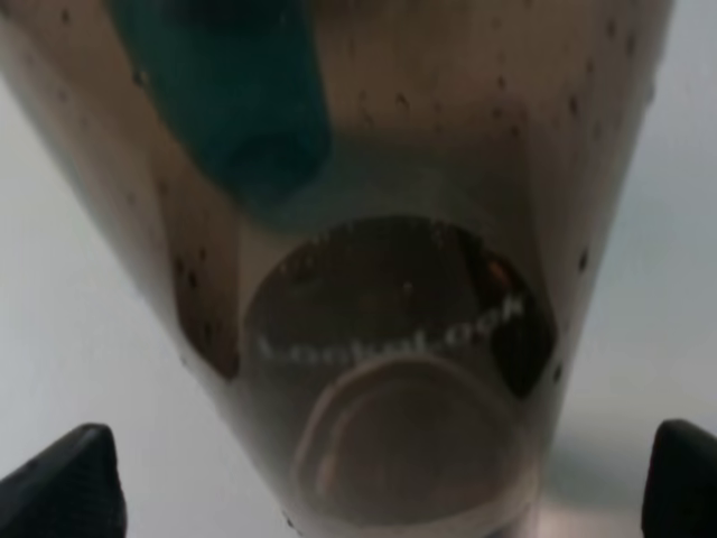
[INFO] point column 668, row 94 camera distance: 274 mm
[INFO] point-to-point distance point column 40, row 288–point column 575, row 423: 188 mm
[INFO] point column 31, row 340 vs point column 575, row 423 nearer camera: point column 575, row 423
